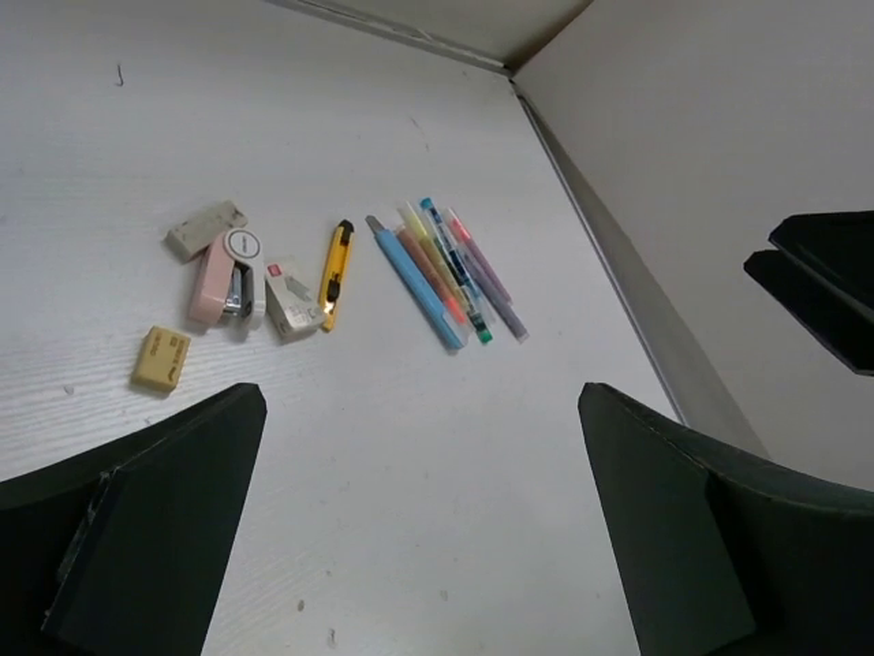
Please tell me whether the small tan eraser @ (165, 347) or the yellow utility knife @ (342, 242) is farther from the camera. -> The yellow utility knife
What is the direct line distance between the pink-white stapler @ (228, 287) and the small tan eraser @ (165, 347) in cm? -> 5.4 centimeters
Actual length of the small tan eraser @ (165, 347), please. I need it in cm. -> 3.5 centimeters
